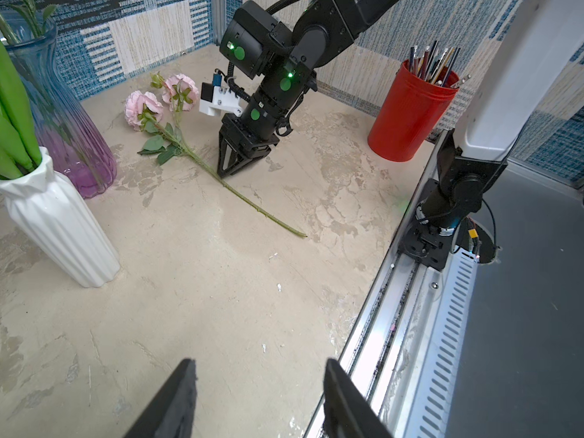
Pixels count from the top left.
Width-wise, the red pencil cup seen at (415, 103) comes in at 0.103 m.
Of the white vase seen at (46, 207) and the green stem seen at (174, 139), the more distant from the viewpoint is the green stem.
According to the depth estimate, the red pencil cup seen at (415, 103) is 0.477 m from the camera.
